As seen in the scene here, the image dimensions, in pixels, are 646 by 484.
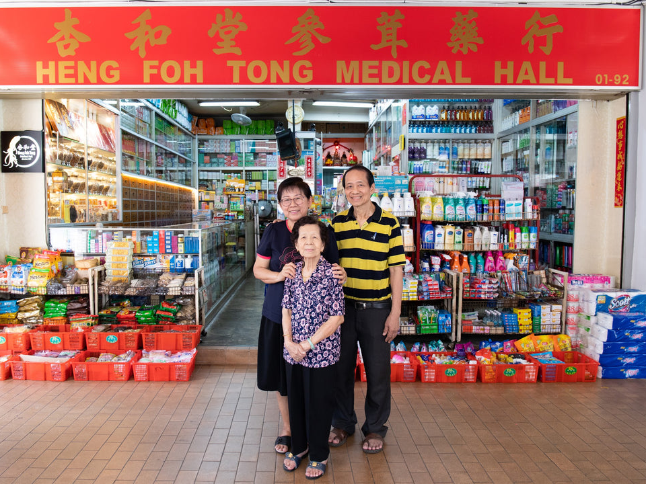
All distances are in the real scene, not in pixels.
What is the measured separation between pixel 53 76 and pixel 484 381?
4.90 m

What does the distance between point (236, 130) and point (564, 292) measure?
35.2 feet

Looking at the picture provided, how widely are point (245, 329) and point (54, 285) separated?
2.12m

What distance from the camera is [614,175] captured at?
15.7 feet

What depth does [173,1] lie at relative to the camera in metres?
4.11

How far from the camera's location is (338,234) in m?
3.02

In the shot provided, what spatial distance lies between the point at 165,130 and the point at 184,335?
7.48 meters

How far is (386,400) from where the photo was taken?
298cm

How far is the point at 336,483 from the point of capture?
100 inches

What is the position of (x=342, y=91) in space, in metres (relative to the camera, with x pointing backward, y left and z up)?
(-4.26, -0.19, 1.44)

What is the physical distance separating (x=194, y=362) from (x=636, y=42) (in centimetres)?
525

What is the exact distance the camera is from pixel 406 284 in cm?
454

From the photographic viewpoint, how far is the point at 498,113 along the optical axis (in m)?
7.87

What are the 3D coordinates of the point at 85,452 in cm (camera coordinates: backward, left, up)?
(-279, 152, -135)

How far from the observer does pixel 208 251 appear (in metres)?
5.57

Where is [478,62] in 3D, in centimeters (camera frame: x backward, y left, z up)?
(-421, -144, 168)

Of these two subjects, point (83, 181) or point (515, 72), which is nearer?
point (515, 72)

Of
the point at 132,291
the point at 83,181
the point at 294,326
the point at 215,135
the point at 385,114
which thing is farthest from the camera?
the point at 215,135

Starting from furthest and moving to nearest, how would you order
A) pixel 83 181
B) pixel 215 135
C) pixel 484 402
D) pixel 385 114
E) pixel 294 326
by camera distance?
pixel 215 135 > pixel 385 114 > pixel 83 181 > pixel 484 402 > pixel 294 326

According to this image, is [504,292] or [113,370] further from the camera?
[504,292]

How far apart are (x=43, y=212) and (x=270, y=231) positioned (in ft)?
11.5

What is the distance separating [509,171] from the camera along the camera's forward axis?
7663 millimetres

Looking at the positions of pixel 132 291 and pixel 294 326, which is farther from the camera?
pixel 132 291
